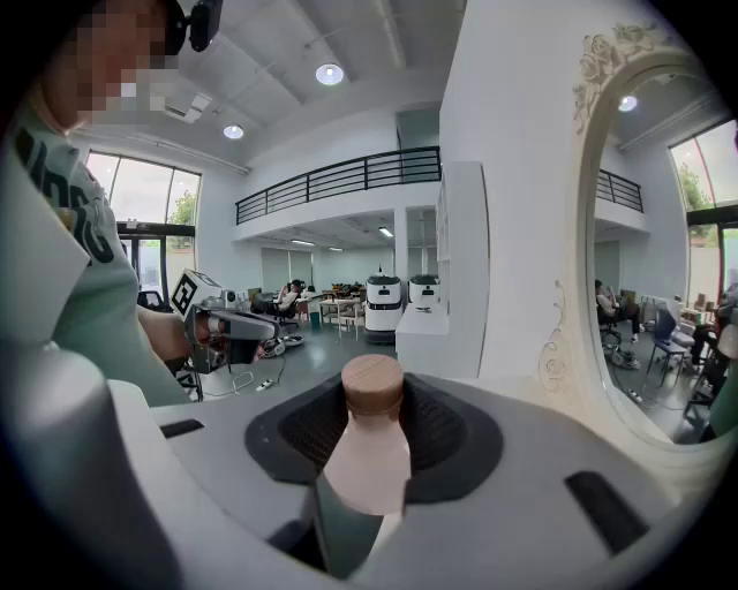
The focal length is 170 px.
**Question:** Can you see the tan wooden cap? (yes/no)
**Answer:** Yes.

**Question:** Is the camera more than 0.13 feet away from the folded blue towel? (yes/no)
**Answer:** No folded blue towel in view, so I can't say.

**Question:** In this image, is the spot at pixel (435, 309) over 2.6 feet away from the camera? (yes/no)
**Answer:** Yes.

